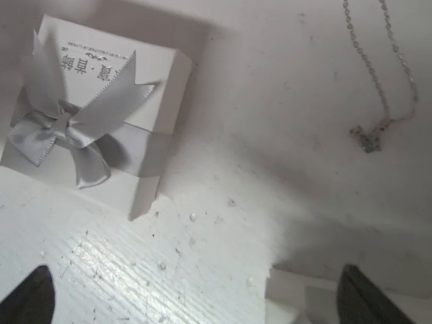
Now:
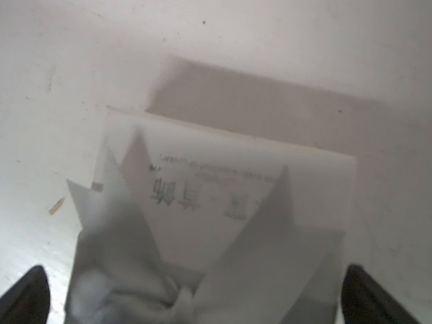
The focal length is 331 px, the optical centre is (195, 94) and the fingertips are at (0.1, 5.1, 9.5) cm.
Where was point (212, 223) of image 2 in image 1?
[91, 82]
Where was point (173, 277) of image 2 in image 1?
[63, 107]
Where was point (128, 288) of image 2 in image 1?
[37, 109]
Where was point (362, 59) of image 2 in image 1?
[231, 3]
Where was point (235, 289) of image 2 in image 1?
[93, 116]
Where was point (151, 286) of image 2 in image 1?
[49, 109]
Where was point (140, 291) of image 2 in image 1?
[43, 111]
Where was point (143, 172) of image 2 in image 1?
[57, 50]
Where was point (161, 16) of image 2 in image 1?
out of view
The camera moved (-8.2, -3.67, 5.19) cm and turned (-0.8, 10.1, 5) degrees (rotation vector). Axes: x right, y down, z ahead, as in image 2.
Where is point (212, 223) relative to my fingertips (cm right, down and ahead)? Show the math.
Same point in image 1: (91, 82)
Lens distortion: small
Corrected for the turn = (91, 82) rotated by (0.8, -10.1, -5) degrees = (21, 89)
Parallax in x = 21 - 212 = -191 px
Pixels from centre = 21 - 195 = -174 px
Depth = (focal length * move right - pixels from centre * move ahead) / parallax = (331 * (-8.2) - (-174) * 5.19) / (-191) = (-2714.2 - (-903.06)) / (-191) = -1811.14 / (-191) = 9.5 cm
Right of the camera ~ 0.5 cm
Down from the camera ~ 3.5 cm
Offset = (right, down, depth) - fingertips = (0.5, 3.5, 9.5) - (0.1, 5.1, 9.5) = (0.4, -1.6, 0.0) cm
If I closed now, would that point be between the fingertips? maybe
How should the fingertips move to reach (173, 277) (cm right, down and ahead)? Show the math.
Same point in image 1: (63, 107)
Lens distortion: small
Corrected for the turn = (63, 107) rotated by (0.8, -10.1, -5) degrees = (-9, 119)
Parallax in x = -9 - 173 = -182 px
Pixels from centre = -9 - 195 = -204 px
Depth = (focal length * move right - pixels from centre * move ahead) / parallax = (331 * (-8.2) - (-204) * 5.19) / (-182) = (-2714.2 - (-1058.76)) / (-182) = -1655.44 / (-182) = 9.1 cm
Right of the camera ~ -0.6 cm
Down from the camera ~ 4.7 cm
Offset = (right, down, depth) - fingertips = (-0.6, 4.7, 9.1) - (0.1, 5.1, 9.5) = (-0.7, -0.4, -0.4) cm
If I closed now, would that point be between the fingertips? yes
